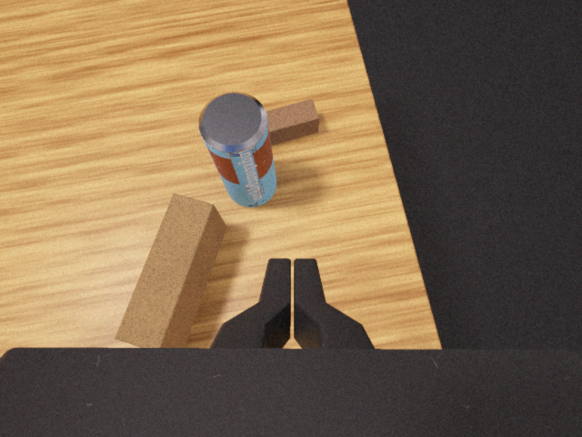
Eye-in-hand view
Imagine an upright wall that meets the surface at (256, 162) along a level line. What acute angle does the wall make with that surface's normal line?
90°
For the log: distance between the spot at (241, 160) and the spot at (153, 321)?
5.8 inches
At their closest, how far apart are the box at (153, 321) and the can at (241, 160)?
1.0 inches
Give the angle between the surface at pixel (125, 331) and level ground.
0°
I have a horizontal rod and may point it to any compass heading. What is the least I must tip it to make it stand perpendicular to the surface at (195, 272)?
0°
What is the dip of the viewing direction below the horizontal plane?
72°
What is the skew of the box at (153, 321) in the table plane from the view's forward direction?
21°
